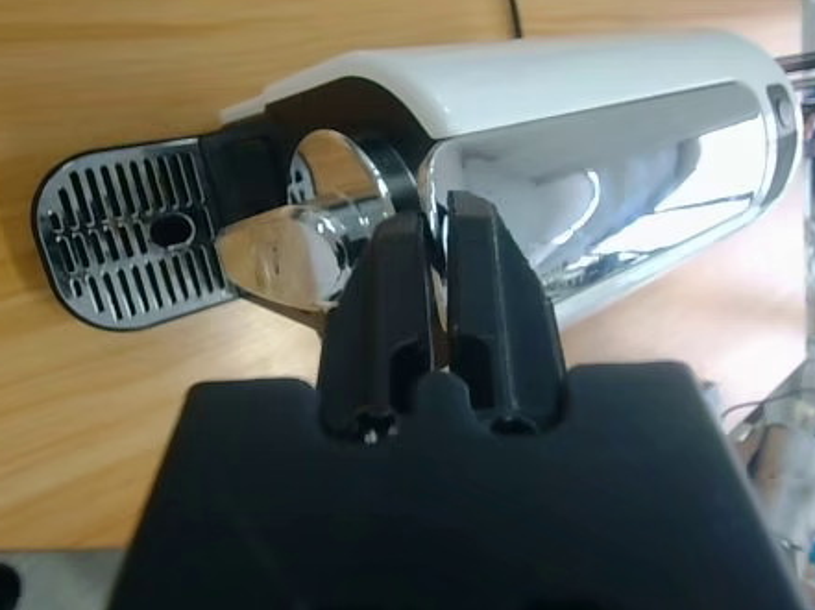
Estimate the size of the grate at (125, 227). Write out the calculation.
Real size: about 8.1 cm
Opposite edges: (106, 150), (150, 324)
Size in the image = sqrt((150 - 106)^2 + (324 - 150)^2) = 179 px
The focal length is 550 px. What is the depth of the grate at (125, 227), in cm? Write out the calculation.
Distance = focal length * real size / size in the image = 550 * 8.1 / 179 = 24.9 cm
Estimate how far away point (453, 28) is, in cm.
37.8
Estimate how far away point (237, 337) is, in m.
0.307
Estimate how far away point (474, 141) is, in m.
0.138
